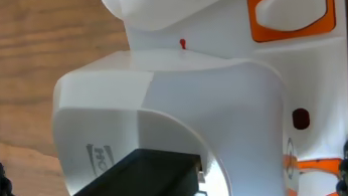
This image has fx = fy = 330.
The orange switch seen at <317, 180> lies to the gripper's right.
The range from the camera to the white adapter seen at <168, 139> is 7 centimeters.
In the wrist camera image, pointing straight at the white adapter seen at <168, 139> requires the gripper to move up.
